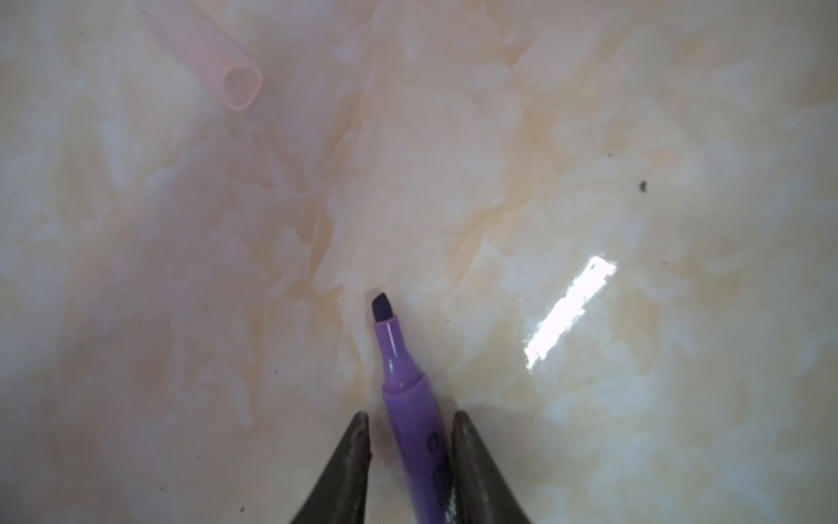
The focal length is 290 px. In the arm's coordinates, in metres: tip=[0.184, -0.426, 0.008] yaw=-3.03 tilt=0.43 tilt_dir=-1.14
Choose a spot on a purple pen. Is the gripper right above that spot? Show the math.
Purple pen: pixel (410, 436)
Going straight down, the gripper lands at: (405, 431)
Offset right in the picture ~ 0.003 m
Offset up in the picture ~ 0.002 m
Picture right, in the arm's axes = (cos(yaw), sin(yaw)) = (cos(-3.03), sin(-3.03)) = (-0.994, -0.111)
Picture up, in the arm's axes = (-sin(yaw), cos(yaw)) = (0.111, -0.994)
Move = offset right * picture right + offset up * picture up = 0.003 * (-0.994, -0.111) + 0.002 * (0.111, -0.994) = (-0.003, -0.002) m
New position = tip + move = (0.184, -0.426) + (-0.003, -0.002) = (0.181, -0.428) m
Distance to move = sqrt((-0.003)**2 + (-0.002)**2) = 0.004 m
Lined up (within 0.02 m)? 0.004 < 0.02, so yes
